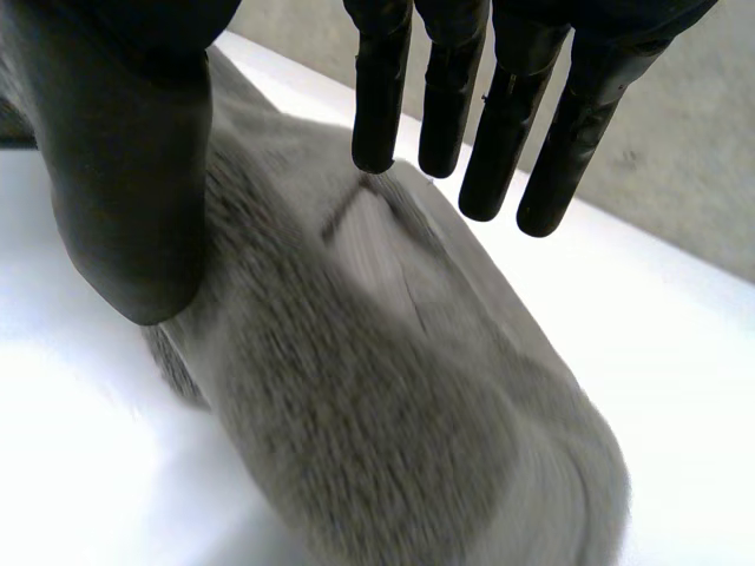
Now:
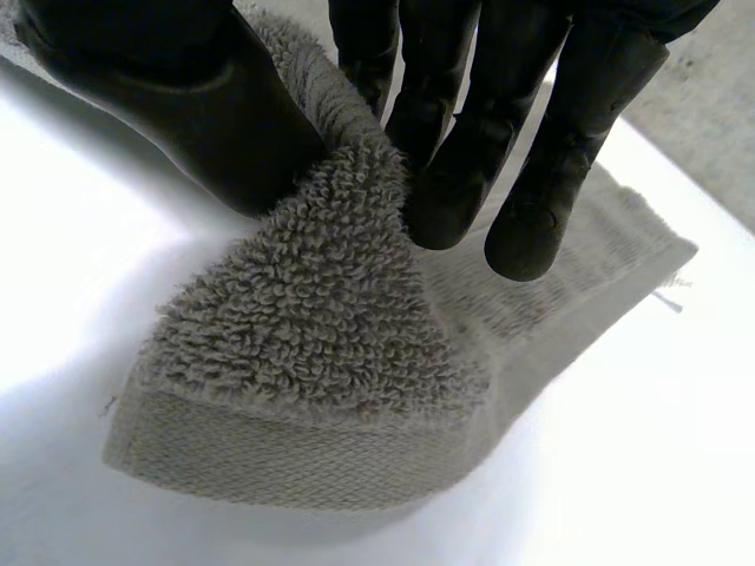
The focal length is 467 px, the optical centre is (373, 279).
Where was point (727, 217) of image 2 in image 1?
[710, 269]
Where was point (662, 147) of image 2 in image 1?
[634, 223]
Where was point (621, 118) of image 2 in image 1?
[592, 207]
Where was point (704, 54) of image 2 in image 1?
[642, 149]
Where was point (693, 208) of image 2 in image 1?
[680, 269]
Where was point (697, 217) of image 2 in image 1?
[688, 277]
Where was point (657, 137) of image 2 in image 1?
[627, 216]
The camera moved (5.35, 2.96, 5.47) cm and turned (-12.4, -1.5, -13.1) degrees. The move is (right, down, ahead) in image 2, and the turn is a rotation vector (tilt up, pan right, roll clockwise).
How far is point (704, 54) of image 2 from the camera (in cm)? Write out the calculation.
Match in image 1: (642, 149)
Lens distortion: small
With the camera's turn undone = (642, 149) rotated by (12.4, 1.5, 13.1) degrees = (716, 104)
Disparity in y = 104 - 54 = 50 px
Pixels from centre = 104 - 279 = -175 px
Depth = (focal length * move down - pixels from centre * move ahead) / disparity = (467 * 2.96 - (-175) * 5.47) / 50 = (1382.32 - (-957.25)) / 50 = 2339.57 / 50 = 46.8 cm
